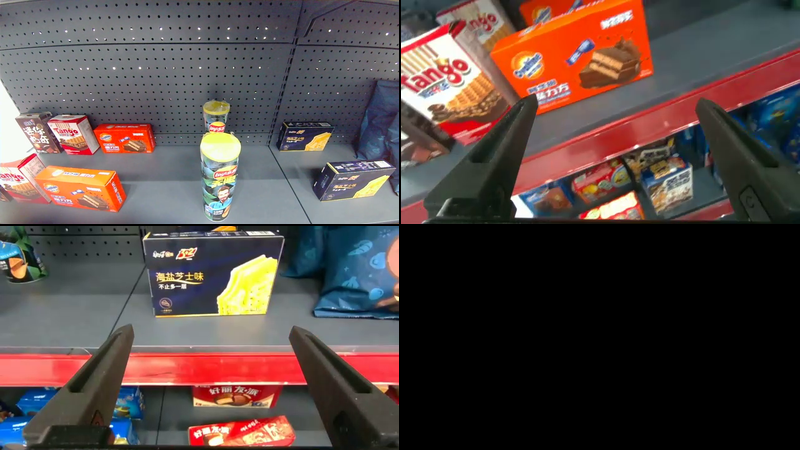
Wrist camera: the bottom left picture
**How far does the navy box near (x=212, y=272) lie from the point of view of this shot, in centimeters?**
I'd estimate 27.7 cm.

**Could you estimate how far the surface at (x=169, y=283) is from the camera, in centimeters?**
Approximately 27.5 cm.

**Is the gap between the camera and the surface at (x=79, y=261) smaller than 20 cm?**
no

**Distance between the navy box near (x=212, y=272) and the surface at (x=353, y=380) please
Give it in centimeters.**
Roughly 22.5 cm.

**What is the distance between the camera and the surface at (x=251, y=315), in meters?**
Its depth is about 0.304 m.

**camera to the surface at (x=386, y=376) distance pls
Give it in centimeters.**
Approximately 25.3 cm.

